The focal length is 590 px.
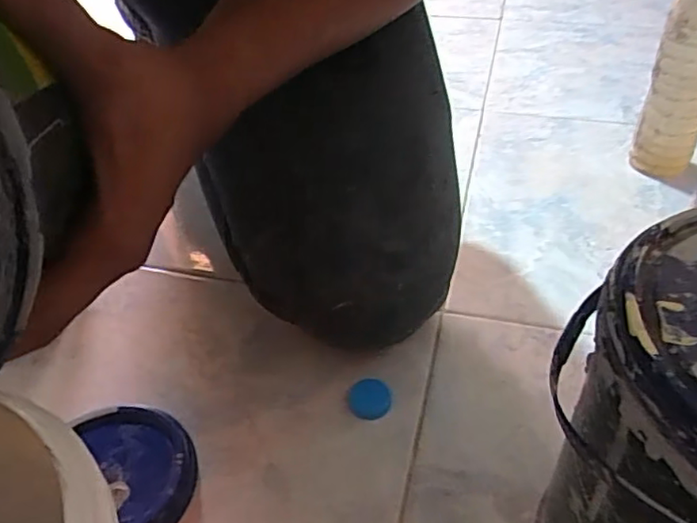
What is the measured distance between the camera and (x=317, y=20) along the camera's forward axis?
1.047 feet

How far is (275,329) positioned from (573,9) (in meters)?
0.94

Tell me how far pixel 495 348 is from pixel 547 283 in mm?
94

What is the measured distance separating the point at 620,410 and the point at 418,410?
22.7cm

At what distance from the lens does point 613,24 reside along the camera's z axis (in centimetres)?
101.1

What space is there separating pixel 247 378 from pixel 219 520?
10.9 centimetres

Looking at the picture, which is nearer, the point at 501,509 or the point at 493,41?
the point at 501,509

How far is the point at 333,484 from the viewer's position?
37.7cm

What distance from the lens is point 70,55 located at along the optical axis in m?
0.21

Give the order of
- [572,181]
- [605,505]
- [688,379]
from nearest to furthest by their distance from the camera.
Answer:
[688,379]
[605,505]
[572,181]

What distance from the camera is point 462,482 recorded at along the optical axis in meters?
0.37

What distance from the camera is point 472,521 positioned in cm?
35.4

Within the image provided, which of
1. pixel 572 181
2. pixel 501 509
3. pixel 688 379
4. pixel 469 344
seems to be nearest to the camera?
pixel 688 379

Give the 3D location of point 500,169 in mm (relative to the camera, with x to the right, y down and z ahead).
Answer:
(173, -104, 670)

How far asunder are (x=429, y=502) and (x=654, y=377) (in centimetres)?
21.5

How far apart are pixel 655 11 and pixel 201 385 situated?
1.05 meters

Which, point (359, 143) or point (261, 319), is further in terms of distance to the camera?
point (261, 319)

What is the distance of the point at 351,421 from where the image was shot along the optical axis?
41.8 centimetres

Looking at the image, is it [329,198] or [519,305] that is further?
[519,305]

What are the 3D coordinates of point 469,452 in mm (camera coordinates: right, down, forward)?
(79, 125, 389)

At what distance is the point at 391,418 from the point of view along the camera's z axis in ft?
1.38

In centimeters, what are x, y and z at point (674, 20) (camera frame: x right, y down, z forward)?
(31.3, -23.2, 55.6)

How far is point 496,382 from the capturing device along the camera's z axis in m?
0.43
